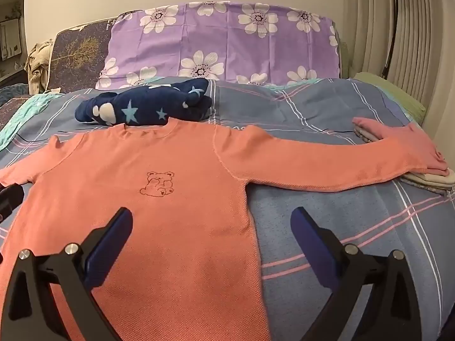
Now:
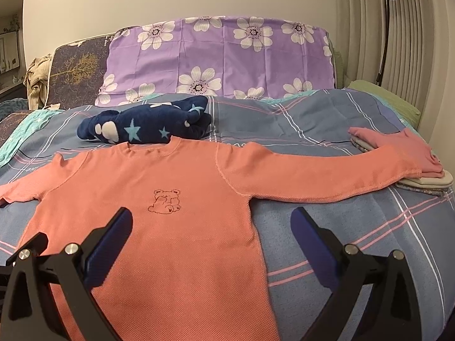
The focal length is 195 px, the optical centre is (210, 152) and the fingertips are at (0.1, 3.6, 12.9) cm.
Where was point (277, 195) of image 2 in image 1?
[276, 182]
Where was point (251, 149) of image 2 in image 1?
[251, 133]
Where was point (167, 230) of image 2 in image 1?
[158, 214]
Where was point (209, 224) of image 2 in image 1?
[202, 209]
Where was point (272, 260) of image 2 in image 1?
[268, 251]
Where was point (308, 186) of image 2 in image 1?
[309, 174]
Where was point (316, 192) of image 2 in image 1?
[317, 180]
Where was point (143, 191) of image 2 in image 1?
[136, 173]
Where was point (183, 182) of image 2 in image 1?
[178, 165]
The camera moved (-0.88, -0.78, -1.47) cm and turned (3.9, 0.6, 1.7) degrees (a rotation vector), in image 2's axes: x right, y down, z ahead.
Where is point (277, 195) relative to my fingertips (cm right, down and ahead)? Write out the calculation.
Match in image 1: (276, 182)
Lens distortion: small
Without the rotation = (276, 182) rotated by (-3.9, -0.6, -1.7) degrees = (276, 194)
Disparity in x = 276 − 277 = -1 px, too small to triangulate
Depth by eye ≈ 26.9 cm
Right of the camera ≈ 9.8 cm
Down from the camera ≈ 6.3 cm
From the fingertips = (right, down, depth) − fingertips = (9.8, 6.3, 26.9) − (0.1, 3.6, 12.9) = (9.7, 2.7, 14.0) cm
Would the fingertips close on that exact spot? no
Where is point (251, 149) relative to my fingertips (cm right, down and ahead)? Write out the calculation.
Match in image 1: (251, 133)
Lens distortion: small
Without the rotation = (251, 133) rotated by (-3.9, -0.6, -1.7) degrees = (248, 145)
Disparity in y = 145 − 149 = -4 px, too small to triangulate
Depth by eye ≈ 37.4 cm
Right of the camera ≈ 8.0 cm
Down from the camera ≈ -0.7 cm
From the fingertips = (right, down, depth) − fingertips = (8.0, -0.7, 37.4) − (0.1, 3.6, 12.9) = (7.9, -4.3, 24.5) cm
Would the fingertips close on that exact spot? no
